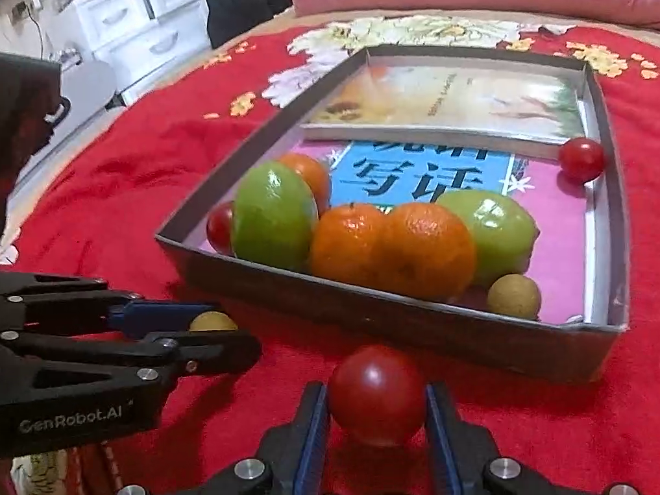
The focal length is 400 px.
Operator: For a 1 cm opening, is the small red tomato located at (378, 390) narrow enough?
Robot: No.
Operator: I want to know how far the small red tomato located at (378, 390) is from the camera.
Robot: Roughly 11.0 cm.
